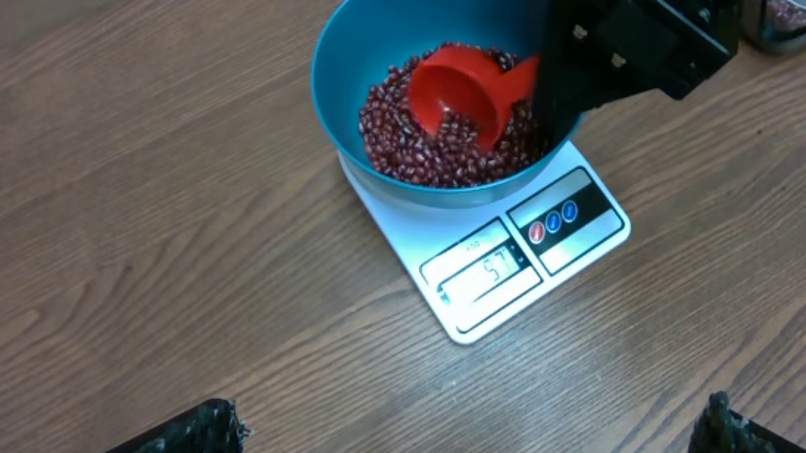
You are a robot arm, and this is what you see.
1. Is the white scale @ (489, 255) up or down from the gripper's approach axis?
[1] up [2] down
[2] down
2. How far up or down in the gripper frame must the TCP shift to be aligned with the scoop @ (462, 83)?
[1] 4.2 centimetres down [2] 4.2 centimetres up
[2] 4.2 centimetres up
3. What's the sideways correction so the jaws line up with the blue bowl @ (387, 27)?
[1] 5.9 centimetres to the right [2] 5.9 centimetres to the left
[2] 5.9 centimetres to the left
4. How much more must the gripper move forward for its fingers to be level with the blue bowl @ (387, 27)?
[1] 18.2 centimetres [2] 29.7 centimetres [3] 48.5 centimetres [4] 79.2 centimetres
[2] 29.7 centimetres
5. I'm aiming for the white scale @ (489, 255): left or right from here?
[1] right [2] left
[1] right
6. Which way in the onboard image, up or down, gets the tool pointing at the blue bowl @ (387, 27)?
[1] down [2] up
[2] up
